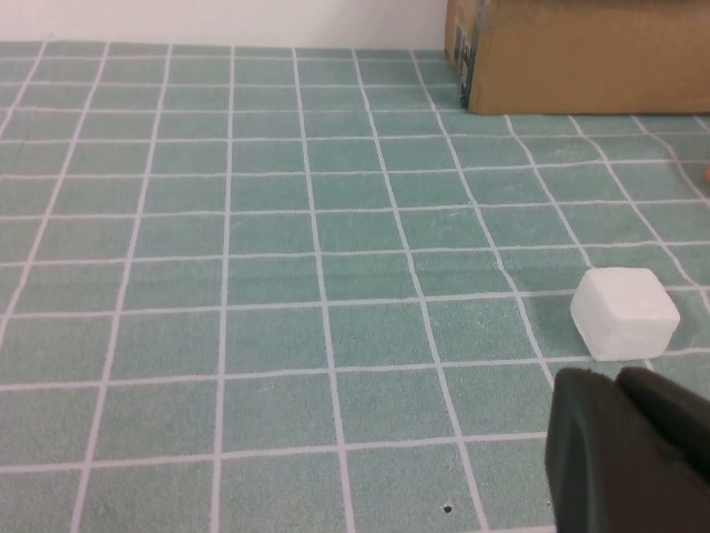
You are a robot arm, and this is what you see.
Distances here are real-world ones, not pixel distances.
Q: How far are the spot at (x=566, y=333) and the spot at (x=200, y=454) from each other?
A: 6.8 in
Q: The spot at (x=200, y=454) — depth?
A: 10.3 in
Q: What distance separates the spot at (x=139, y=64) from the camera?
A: 20.0 in
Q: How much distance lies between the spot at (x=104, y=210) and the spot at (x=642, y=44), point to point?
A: 13.7 in
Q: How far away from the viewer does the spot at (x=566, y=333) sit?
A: 12.4 in
